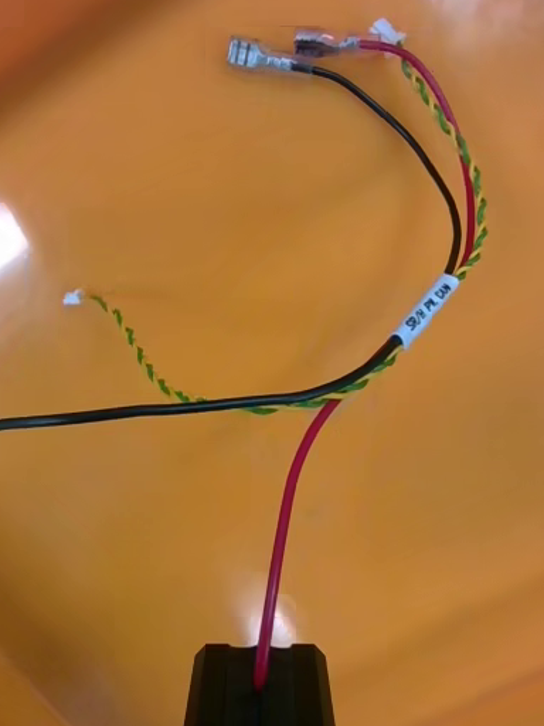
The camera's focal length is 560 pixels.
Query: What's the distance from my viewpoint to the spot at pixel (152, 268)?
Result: 16.7cm
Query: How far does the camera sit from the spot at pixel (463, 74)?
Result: 15.5cm
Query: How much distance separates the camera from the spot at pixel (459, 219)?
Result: 16.6cm
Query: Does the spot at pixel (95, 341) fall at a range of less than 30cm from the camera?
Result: yes
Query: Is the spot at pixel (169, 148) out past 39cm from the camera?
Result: no
